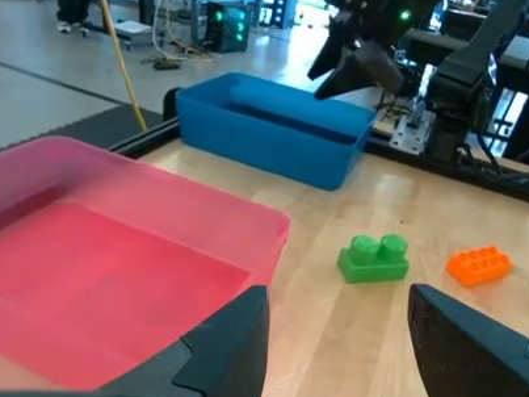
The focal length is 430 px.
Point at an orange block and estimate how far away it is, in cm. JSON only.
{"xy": [478, 266], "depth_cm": 43.5}
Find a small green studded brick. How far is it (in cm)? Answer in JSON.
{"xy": [373, 262], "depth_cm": 41.0}
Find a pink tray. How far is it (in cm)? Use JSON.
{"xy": [61, 250], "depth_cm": 37.6}
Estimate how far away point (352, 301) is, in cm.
38.7
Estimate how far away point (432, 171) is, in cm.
67.8
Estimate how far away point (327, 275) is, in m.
0.415
